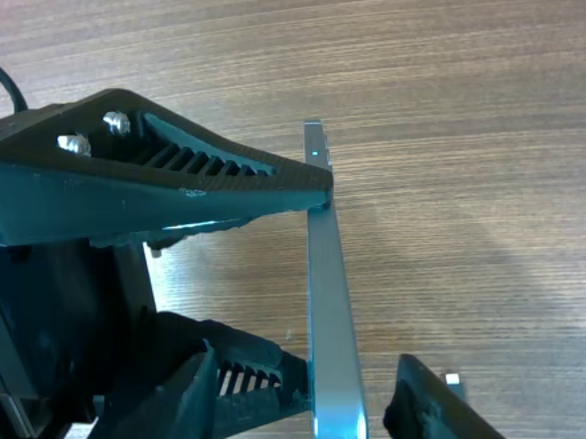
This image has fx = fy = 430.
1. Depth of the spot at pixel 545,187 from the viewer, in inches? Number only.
12.3
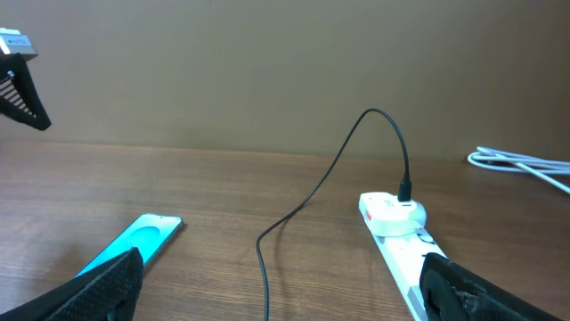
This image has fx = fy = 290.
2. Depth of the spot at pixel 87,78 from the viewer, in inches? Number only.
25.2
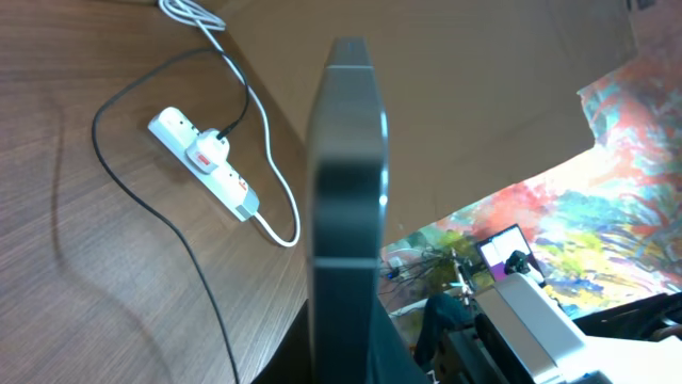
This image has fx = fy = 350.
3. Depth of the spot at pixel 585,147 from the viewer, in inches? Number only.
34.1
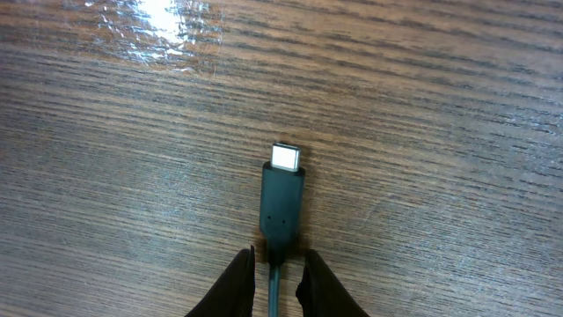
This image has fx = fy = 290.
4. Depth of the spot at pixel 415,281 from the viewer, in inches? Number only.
3.7
